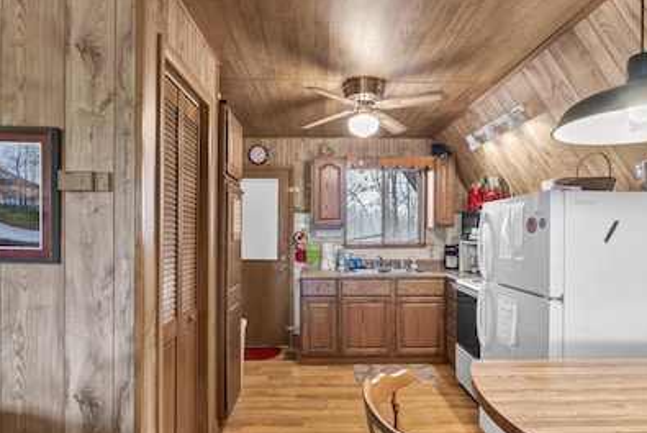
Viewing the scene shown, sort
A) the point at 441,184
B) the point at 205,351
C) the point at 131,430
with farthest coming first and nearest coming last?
the point at 441,184 > the point at 205,351 > the point at 131,430

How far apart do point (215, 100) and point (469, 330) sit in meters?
2.56

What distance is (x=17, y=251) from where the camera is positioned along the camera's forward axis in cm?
166

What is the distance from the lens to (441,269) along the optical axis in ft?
16.3

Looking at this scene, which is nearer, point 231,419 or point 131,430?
point 131,430

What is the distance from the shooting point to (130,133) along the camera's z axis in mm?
1701

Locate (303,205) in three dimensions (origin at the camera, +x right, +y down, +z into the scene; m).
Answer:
(-0.23, -0.11, 5.05)

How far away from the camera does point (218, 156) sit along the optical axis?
2826 millimetres

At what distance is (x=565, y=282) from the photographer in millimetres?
2067

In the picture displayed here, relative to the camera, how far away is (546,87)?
9.40ft

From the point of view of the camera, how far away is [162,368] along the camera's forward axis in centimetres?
193

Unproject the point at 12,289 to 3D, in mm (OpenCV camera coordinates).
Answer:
(-1194, 284, 1666)

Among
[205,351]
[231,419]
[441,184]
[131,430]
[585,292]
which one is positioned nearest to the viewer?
[131,430]

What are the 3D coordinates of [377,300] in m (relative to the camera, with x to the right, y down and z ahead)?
(0.55, 0.87, 4.39)

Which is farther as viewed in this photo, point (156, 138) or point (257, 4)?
point (257, 4)

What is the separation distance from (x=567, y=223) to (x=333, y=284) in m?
2.63

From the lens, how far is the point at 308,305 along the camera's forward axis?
4.38 metres

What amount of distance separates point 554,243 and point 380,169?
3.05 metres

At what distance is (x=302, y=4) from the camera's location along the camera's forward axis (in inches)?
87.0

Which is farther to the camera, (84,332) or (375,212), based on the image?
(375,212)

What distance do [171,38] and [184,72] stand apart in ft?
0.55

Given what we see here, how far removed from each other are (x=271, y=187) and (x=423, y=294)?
2090 mm

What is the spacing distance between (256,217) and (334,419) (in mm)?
2592
